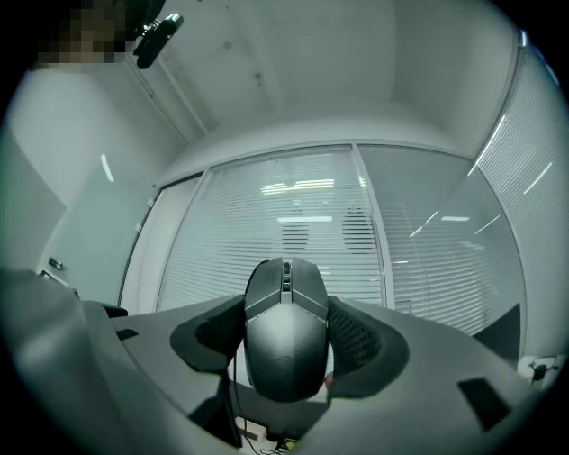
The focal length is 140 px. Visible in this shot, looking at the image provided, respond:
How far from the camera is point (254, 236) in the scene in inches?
28.94

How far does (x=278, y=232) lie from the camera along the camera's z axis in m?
0.710

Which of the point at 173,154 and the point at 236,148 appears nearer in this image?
the point at 236,148

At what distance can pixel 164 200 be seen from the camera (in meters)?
1.395

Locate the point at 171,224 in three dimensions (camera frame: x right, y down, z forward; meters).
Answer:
(-1.086, -0.030, 1.097)

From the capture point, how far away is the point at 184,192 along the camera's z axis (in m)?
1.301

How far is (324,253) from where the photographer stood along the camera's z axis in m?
0.598

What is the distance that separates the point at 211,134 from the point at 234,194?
1.821 metres

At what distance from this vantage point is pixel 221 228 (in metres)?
0.825

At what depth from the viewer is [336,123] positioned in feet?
3.558

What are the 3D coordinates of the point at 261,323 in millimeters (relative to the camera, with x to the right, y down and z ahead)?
(-17, 71, 89)

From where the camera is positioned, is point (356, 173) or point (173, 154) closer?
point (356, 173)

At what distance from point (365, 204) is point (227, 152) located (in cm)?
138.2

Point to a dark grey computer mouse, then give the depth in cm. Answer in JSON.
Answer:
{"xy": [284, 329], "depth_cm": 8.6}

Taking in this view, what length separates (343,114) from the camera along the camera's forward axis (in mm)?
1164

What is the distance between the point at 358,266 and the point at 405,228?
31.7cm

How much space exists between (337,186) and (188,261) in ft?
3.408

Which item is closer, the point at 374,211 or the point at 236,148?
the point at 374,211
